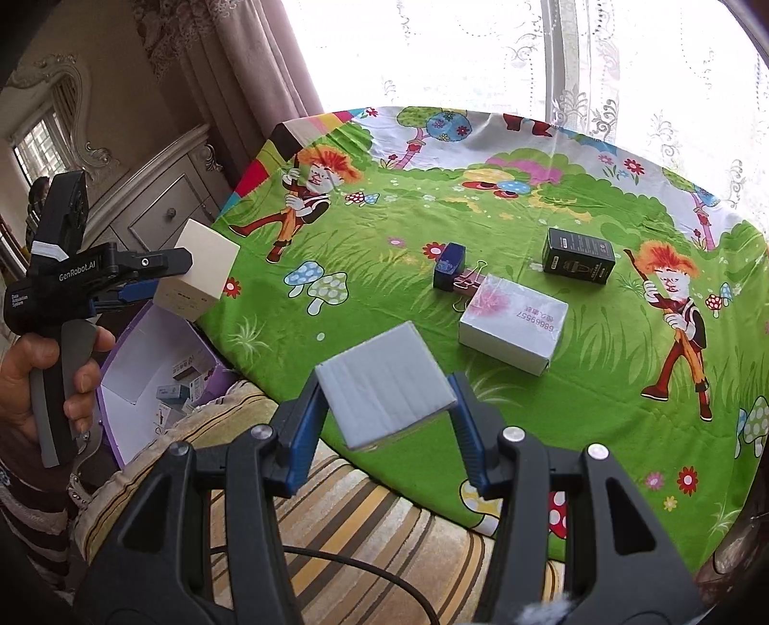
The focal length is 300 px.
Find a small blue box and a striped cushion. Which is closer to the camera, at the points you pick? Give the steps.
Small blue box: pixel (450, 267), depth ≈ 30.5 cm
Striped cushion: pixel (361, 519), depth ≈ 16.0 cm
Compare the depths: 16.0 < 30.5
Answer: striped cushion
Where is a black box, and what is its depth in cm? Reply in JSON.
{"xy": [579, 255], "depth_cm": 27.0}
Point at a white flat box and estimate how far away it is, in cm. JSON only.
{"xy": [385, 387], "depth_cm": 9.3}
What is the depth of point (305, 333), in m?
0.319
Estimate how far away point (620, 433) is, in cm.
18.3
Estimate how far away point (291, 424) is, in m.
0.078
